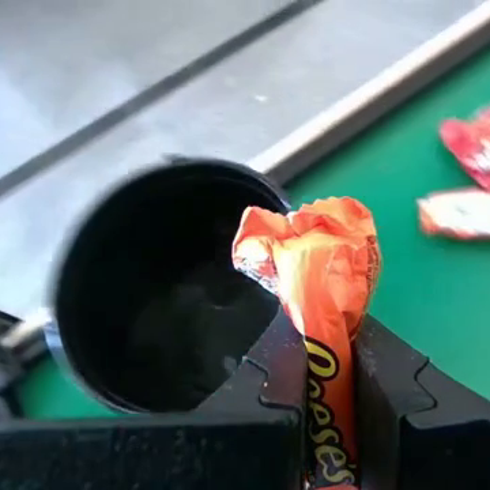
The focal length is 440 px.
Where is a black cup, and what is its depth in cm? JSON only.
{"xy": [164, 317], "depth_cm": 34.1}
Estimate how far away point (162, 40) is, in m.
1.687
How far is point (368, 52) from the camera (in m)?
1.511
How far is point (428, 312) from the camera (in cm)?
32.2
